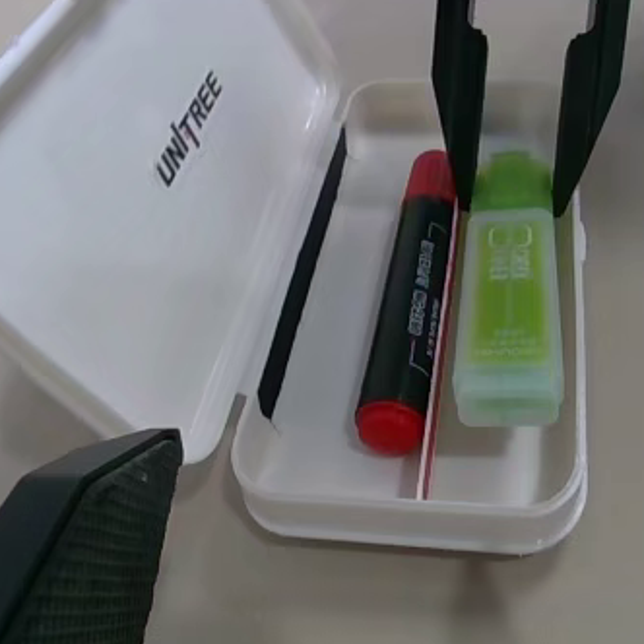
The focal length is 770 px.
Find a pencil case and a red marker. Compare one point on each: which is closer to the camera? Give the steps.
Pencil case: at (123, 177), depth ~ 19.6 cm
Red marker: at (410, 301), depth ~ 22.6 cm
Depths: 19.6 < 22.6
Closer to the camera: pencil case
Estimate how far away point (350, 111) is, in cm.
29.0
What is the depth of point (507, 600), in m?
0.18
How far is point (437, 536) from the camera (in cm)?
18.3
